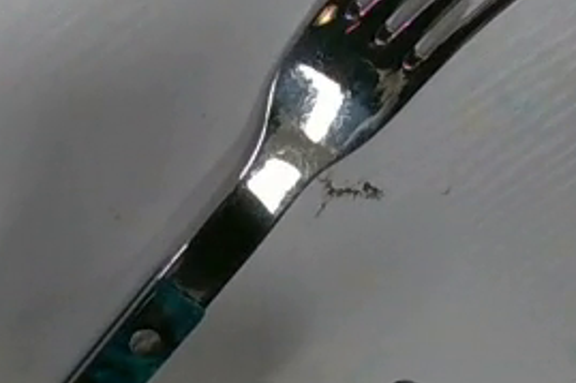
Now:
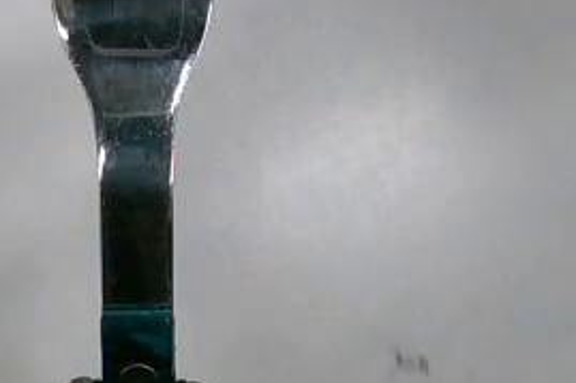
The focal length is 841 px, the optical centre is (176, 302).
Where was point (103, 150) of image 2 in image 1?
moved
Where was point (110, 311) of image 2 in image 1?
moved
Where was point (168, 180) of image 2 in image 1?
moved
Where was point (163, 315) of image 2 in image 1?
moved
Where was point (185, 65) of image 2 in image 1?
moved
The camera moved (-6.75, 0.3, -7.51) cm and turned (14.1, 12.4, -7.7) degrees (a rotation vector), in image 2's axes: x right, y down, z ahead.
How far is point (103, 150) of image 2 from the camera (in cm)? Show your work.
Match in image 1: it moved, so can't triangulate
Depth by eye ≈ 12.2 cm
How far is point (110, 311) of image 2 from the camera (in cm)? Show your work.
Match in image 1: it moved, so can't triangulate
Depth by eye ≈ 12.7 cm
